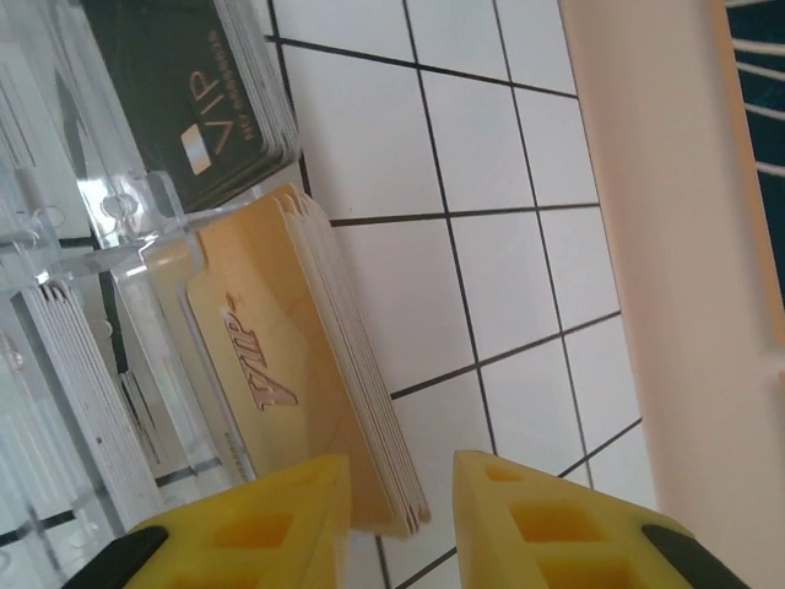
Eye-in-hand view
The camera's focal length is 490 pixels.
distance, fingertips to the black card: 115 millimeters
